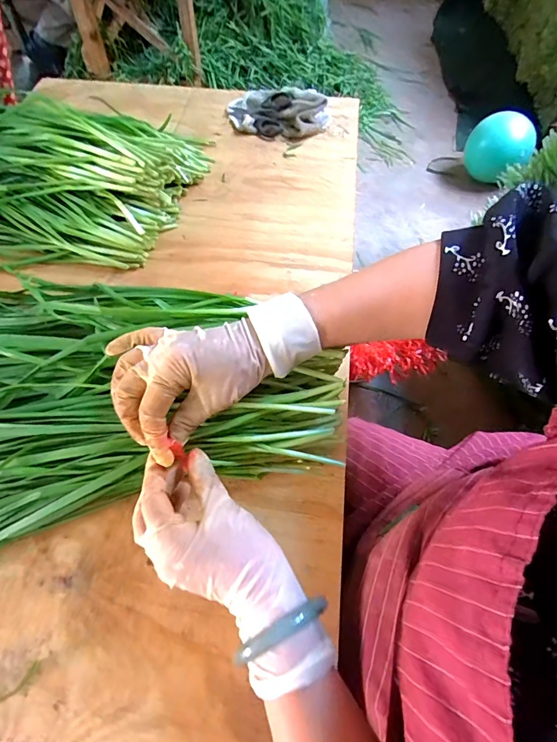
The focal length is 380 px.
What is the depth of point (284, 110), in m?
0.617
